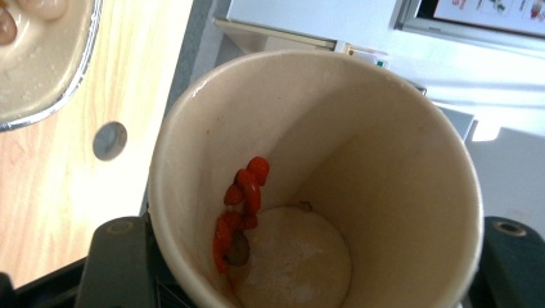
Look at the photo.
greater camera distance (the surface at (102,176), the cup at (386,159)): the surface at (102,176)
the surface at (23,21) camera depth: 0.13 meters
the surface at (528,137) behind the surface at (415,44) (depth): 0.44 meters
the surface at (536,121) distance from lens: 1.51 meters
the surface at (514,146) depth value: 1.72 meters
